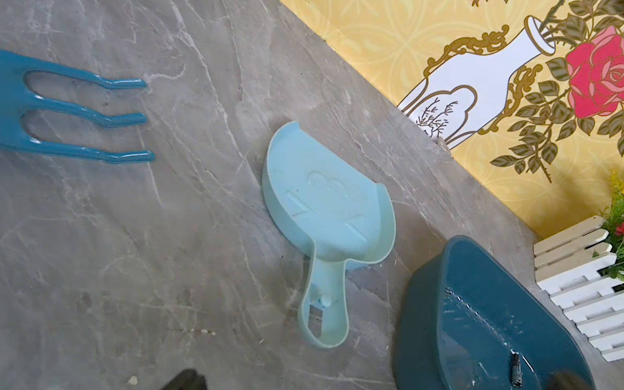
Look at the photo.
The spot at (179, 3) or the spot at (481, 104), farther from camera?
the spot at (481, 104)
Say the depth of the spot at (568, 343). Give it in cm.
roughly 36.9 cm
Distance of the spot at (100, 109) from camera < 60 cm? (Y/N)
Y
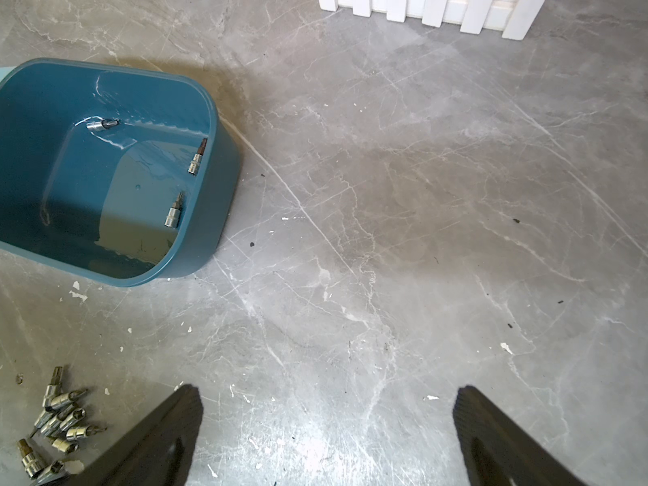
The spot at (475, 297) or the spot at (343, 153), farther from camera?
the spot at (343, 153)
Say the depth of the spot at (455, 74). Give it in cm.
roughly 26.1 cm
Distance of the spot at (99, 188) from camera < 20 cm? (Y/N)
N
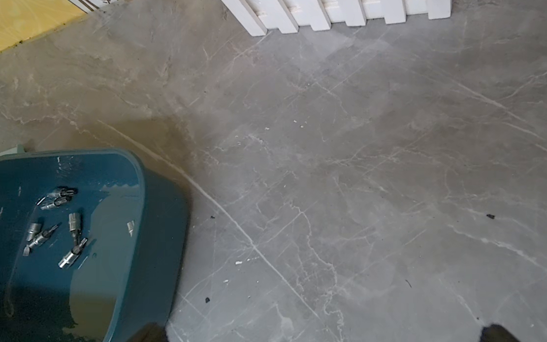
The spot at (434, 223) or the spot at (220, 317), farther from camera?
the spot at (220, 317)
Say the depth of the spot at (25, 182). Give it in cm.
roughly 40.8 cm
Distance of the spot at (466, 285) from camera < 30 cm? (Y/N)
Y
